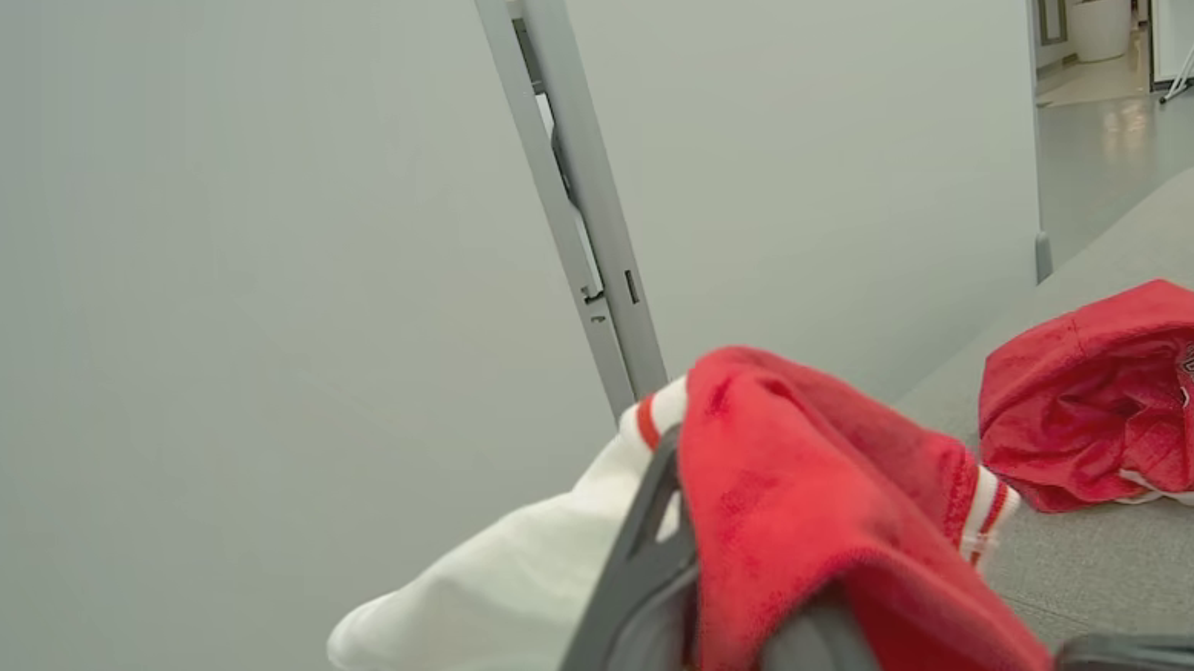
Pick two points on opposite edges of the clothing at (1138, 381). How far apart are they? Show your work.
True span ≈ 13.3 cm
Edge pixels: (1134, 287), (1144, 501)
Apparent span = √((1144 - 1134)² + (501 - 287)²) = 214 px
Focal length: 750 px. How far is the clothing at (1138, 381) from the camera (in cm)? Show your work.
Distance from the camera = focal length × true span / apparent span = 750 × 13.3 / 214 = 46.6 cm
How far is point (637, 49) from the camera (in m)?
0.726
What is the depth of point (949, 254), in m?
1.186
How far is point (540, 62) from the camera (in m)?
0.667
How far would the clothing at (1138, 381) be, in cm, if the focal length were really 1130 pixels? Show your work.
Distance from the camera = focal length × true span / apparent span = 1130 × 13.3 / 214 = 70.2 cm
